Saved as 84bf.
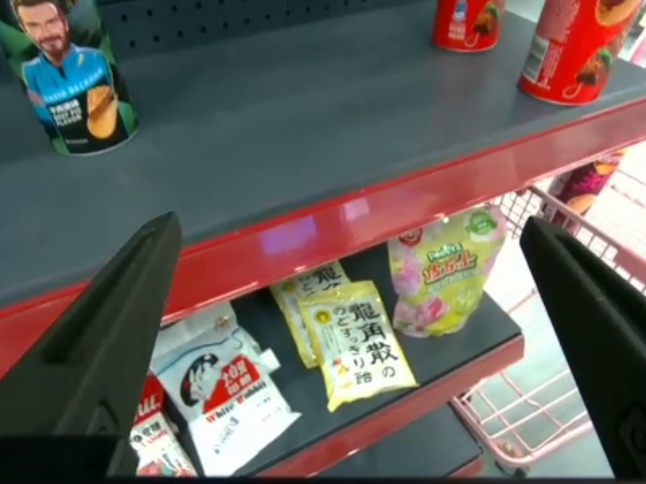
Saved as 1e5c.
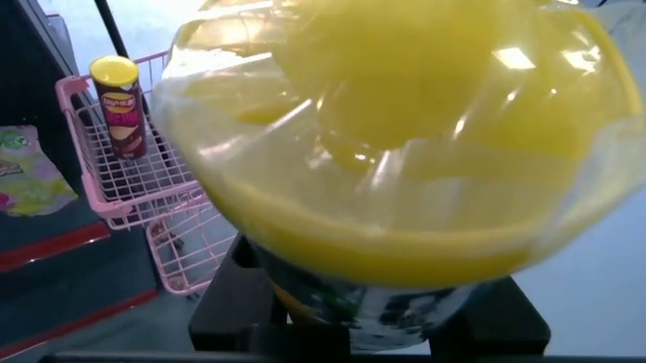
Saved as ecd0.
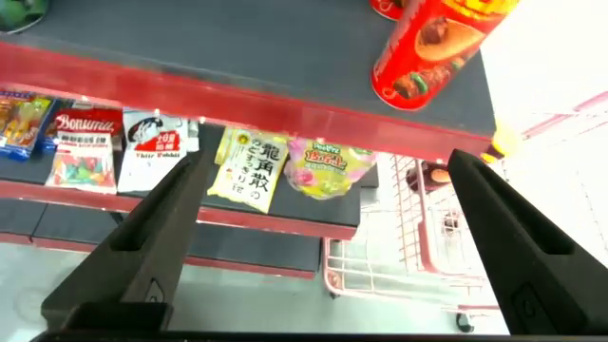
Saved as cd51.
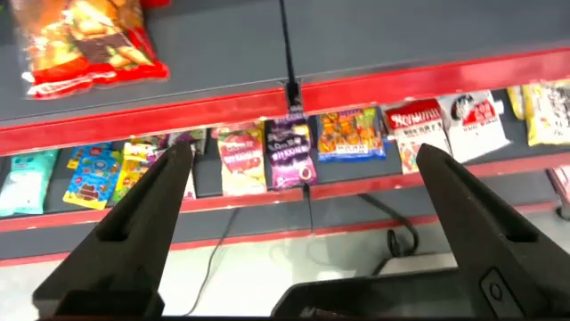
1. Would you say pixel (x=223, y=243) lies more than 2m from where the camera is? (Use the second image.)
nope
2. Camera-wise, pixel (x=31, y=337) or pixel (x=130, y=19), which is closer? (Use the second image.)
pixel (x=31, y=337)
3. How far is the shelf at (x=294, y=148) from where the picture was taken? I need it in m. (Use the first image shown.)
0.318
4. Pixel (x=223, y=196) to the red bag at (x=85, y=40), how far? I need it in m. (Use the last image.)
0.462
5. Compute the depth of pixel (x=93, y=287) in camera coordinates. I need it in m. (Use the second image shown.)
1.003
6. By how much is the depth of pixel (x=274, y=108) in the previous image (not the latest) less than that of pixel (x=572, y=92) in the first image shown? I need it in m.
0.062
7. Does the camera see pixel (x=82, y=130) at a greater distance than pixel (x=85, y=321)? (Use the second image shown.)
nope
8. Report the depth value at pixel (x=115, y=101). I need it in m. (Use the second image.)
0.566
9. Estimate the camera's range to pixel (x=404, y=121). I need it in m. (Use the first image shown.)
0.341
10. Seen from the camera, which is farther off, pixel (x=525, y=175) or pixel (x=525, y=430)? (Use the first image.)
pixel (x=525, y=430)
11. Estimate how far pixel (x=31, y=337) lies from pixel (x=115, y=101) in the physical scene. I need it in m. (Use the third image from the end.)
0.812
